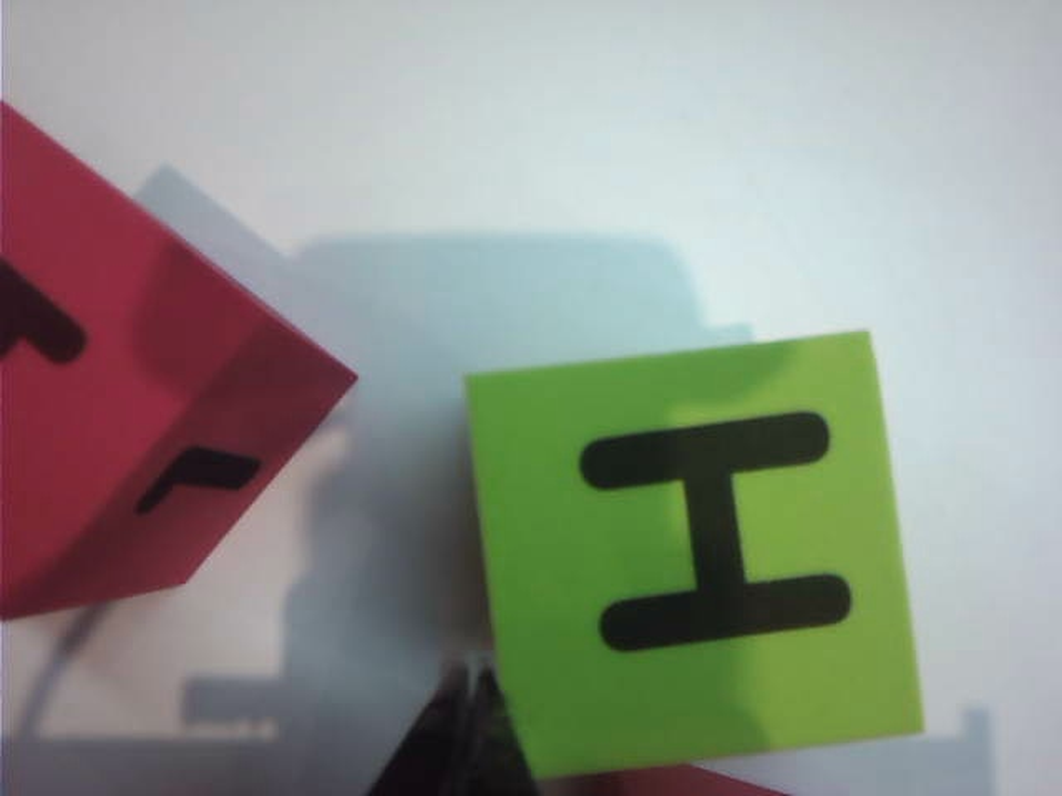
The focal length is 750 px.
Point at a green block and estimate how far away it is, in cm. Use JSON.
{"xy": [697, 548], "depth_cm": 9.5}
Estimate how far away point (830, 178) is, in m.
0.155
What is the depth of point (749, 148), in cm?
15.6
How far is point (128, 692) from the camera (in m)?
0.140
